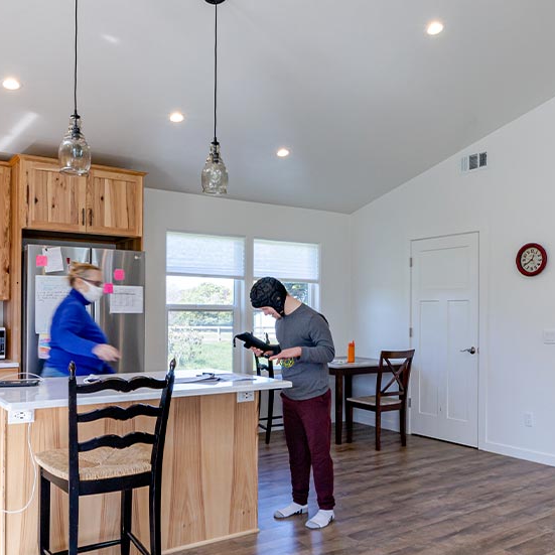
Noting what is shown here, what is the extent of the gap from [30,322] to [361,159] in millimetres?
3285

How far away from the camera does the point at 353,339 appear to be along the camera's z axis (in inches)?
280

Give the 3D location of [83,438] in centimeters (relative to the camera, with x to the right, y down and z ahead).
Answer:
(-93, 78, 286)

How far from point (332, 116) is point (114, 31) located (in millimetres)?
1912

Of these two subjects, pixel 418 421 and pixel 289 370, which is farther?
pixel 418 421

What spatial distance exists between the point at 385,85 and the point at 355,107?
333mm

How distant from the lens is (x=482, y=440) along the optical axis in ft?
18.0

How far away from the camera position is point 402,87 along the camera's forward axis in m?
4.82

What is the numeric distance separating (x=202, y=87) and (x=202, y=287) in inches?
84.6

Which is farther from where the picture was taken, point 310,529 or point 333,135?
point 333,135

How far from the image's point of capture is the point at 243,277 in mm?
6351

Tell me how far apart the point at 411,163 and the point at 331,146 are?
0.98m

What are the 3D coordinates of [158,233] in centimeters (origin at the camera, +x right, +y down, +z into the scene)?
(-112, -39, 584)

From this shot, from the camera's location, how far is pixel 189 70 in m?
4.28

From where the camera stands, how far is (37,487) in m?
2.71

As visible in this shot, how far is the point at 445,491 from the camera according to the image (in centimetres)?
416

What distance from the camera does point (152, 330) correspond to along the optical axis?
5.75 meters

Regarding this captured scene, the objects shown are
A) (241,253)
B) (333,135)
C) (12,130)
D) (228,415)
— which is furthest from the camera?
(241,253)

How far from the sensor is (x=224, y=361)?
6.13 metres

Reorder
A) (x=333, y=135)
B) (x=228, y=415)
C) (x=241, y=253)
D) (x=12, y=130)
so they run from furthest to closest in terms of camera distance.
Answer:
(x=241, y=253)
(x=333, y=135)
(x=12, y=130)
(x=228, y=415)

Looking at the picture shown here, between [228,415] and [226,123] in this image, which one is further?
[226,123]

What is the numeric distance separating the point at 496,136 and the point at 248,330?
2947mm

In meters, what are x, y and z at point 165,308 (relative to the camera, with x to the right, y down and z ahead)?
(-1.06, 0.31, 5.80)
